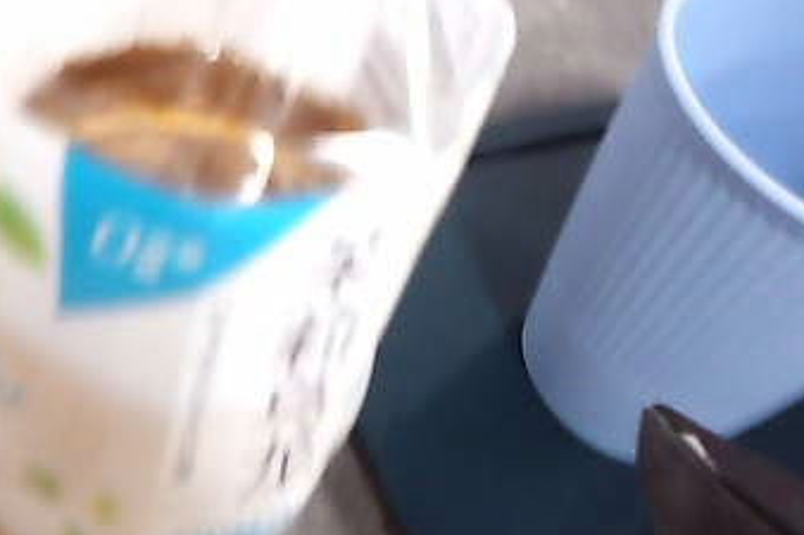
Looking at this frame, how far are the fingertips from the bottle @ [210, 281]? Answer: about 2.6 cm
